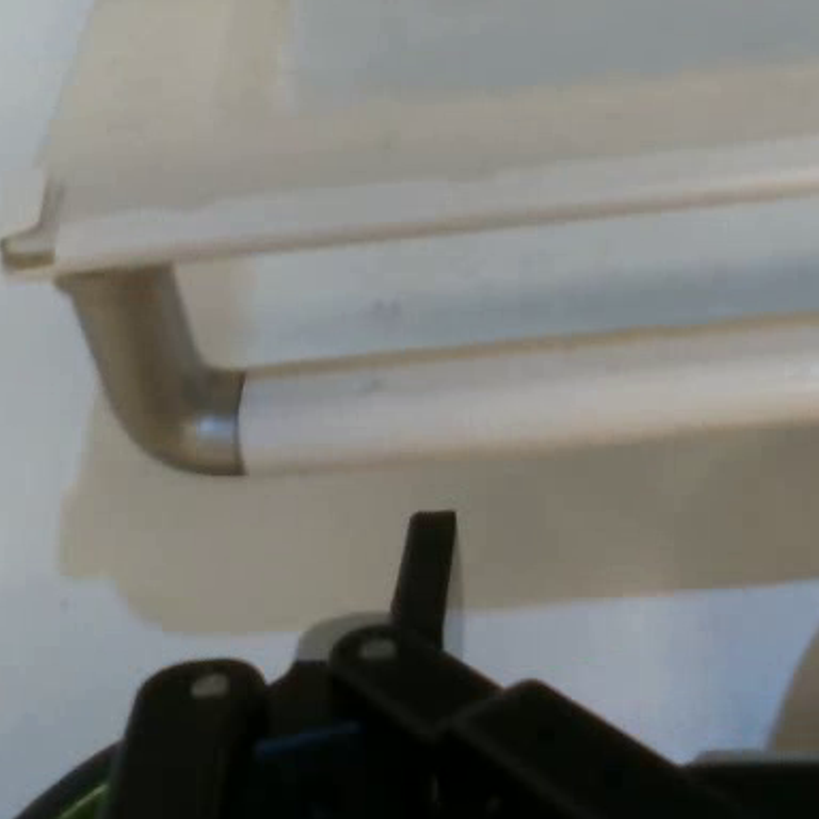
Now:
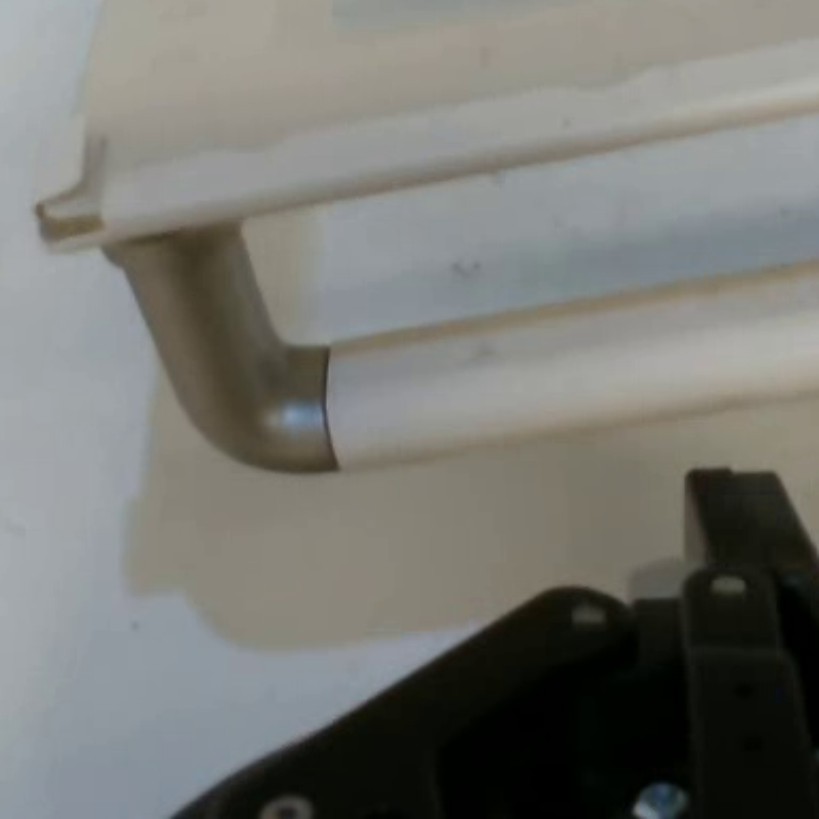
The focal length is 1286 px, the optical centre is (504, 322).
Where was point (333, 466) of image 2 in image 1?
[240, 471]
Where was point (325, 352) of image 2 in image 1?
[241, 376]
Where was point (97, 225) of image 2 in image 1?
[50, 260]
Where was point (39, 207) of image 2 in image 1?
[2, 242]
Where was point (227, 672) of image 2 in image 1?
[142, 653]
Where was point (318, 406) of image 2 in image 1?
[232, 421]
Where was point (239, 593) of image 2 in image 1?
[159, 584]
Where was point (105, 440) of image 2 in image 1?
[49, 440]
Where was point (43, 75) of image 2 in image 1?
[18, 106]
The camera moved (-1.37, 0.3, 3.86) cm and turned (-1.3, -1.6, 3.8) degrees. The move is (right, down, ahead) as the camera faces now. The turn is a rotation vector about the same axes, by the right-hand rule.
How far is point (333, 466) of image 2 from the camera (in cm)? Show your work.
In image 1: (240, 471)
Lens distortion: small
With the camera's turn undone = (240, 471) rotated by (1.3, 1.6, -3.8) degrees = (287, 457)
Disparity in x = 287 - 333 = -46 px
Pixels from centre = 287 - 504 = -217 px
Depth = (focal length * move right - pixels from centre * move ahead) / disparity = (1286 * (-1.37) - (-217) * 3.86) / (-46) = (-1761.82 - (-837.62)) / (-46) = -924.2 / (-46) = 20.1 cm
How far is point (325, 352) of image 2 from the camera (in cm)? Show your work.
In image 1: (241, 376)
Lens distortion: small
With the camera's turn undone = (241, 376) rotated by (1.3, 1.6, -3.8) degrees = (282, 363)
Disparity in x = 282 - 325 = -43 px
Pixels from centre = 282 - 504 = -222 px
Depth = (focal length * move right - pixels from centre * move ahead) / disparity = (1286 * (-1.37) - (-222) * 3.86) / (-43) = (-1761.82 - (-856.92)) / (-43) = -904.9 / (-43) = 21.0 cm
